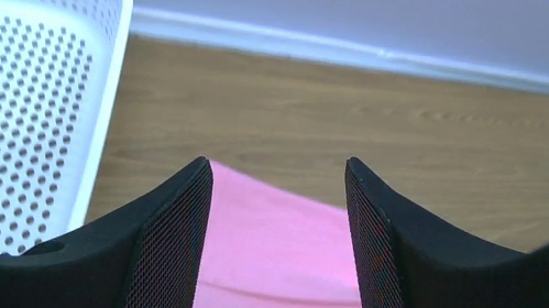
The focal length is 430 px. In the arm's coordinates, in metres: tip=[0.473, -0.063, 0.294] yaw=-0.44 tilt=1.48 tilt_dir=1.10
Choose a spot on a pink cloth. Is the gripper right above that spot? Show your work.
Pink cloth: pixel (277, 300)
Going straight down, the gripper lands at: (180, 303)
Error right in the picture ~ 0.087 m
Error up in the picture ~ 0.007 m
Picture right, in the arm's axes = (cos(yaw), sin(yaw)) = (cos(-0.44), sin(-0.44)) = (0.905, -0.426)
Picture up, in the arm's axes = (-sin(yaw), cos(yaw)) = (0.426, 0.905)
Move = error right * picture right + error up * picture up = 0.087 * (0.905, -0.426) + 0.007 * (0.426, 0.905) = (0.082, -0.031) m
New position = tip + move = (0.473, -0.063) + (0.082, -0.031) = (0.555, -0.094) m
Distance to move = sqrt(0.082**2 + (-0.031)**2) = 0.088 m
Lined up (within 0.02 m)? 0.088 >= 0.02, so no
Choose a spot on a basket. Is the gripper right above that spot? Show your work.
Basket: pixel (35, 7)
Going straight down, the gripper lands at: (180, 303)
Error right in the picture ~ -0.191 m
Error up in the picture ~ 0.275 m
Picture right, in the arm's axes = (cos(yaw), sin(yaw)) = (cos(-0.44), sin(-0.44)) = (0.905, -0.426)
Picture up, in the arm's axes = (-sin(yaw), cos(yaw)) = (0.426, 0.905)
Move = error right * picture right + error up * picture up = -0.191 * (0.905, -0.426) + 0.275 * (0.426, 0.905) = (-0.056, 0.330) m
New position = tip + move = (0.473, -0.063) + (-0.056, 0.330) = (0.417, 0.267) m
Distance to move = sqrt((-0.056)**2 + 0.330**2) = 0.335 m
Lined up (within 0.02 m)? 0.335 >= 0.02, so no
